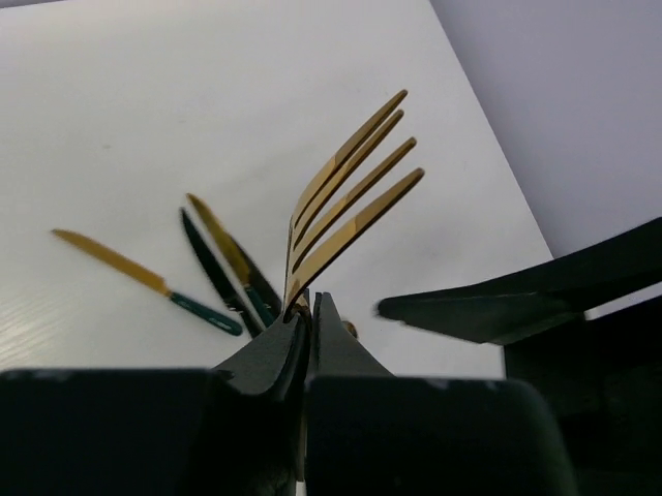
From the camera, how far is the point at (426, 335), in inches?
22 in.
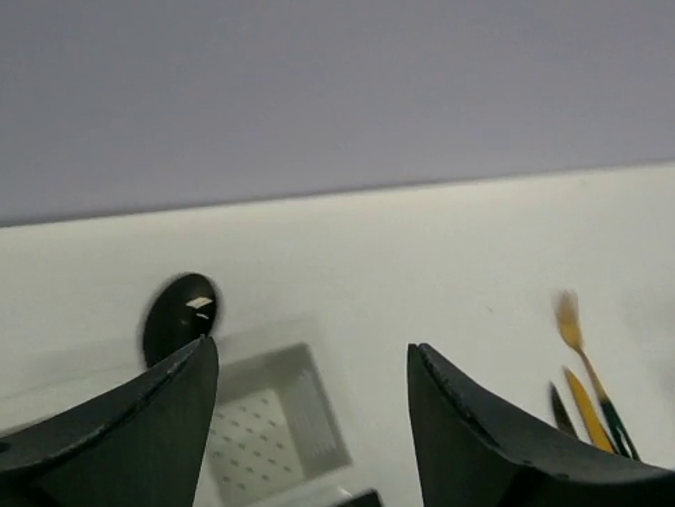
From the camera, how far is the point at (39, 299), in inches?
16 in.
